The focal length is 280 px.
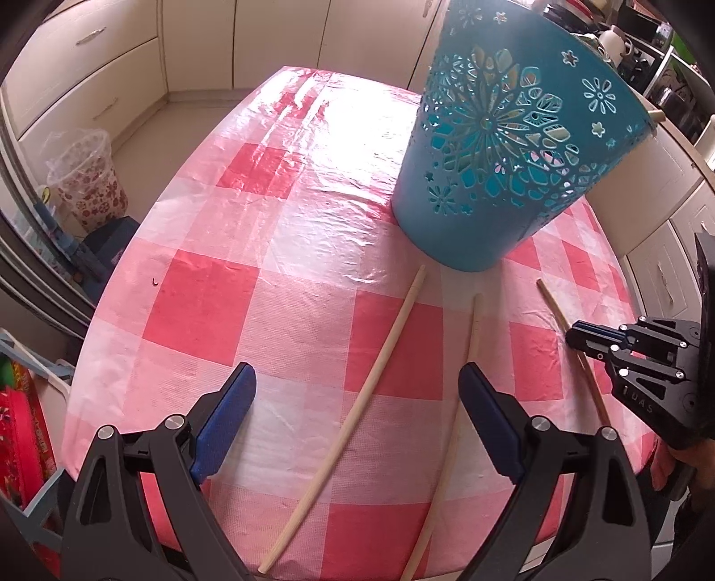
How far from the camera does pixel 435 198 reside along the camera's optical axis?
0.472ft

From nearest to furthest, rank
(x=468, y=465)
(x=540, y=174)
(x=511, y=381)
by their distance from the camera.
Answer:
1. (x=540, y=174)
2. (x=468, y=465)
3. (x=511, y=381)

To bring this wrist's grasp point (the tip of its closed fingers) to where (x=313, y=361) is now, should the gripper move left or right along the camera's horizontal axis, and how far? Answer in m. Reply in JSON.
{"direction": "left", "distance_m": 0.020}

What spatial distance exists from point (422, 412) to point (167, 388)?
0.420 feet

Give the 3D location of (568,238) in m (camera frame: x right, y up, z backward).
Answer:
(0.244, 0.060, -0.242)

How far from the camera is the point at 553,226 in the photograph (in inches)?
9.58

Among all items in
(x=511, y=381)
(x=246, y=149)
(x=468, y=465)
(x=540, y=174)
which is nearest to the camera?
(x=540, y=174)

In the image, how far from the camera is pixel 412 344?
14.6 centimetres

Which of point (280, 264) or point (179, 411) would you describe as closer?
point (179, 411)

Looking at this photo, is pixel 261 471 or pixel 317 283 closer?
pixel 261 471

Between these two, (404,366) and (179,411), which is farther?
(404,366)

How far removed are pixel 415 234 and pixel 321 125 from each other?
0.146m

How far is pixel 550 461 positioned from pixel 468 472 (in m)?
0.085

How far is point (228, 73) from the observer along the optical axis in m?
0.807

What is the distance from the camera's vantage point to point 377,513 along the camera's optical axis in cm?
9.8

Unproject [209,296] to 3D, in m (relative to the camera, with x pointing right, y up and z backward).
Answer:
(-0.077, -0.003, -0.131)

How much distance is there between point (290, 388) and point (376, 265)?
0.087m

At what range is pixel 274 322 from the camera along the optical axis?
0.134 meters

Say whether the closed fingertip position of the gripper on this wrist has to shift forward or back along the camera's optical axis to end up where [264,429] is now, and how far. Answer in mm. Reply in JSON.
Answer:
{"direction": "back", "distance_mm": 22}

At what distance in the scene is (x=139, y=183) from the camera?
26.01 inches

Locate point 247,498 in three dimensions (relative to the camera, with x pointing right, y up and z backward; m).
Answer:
(-0.048, -0.093, -0.089)

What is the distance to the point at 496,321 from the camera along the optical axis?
166 millimetres

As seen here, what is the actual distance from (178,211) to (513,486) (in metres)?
0.271

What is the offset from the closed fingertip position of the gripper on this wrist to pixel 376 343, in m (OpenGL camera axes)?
(0.011, 0.007, -0.011)

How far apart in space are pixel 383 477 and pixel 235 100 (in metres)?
1.376

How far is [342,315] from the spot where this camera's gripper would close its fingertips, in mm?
27

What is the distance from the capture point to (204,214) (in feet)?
0.499
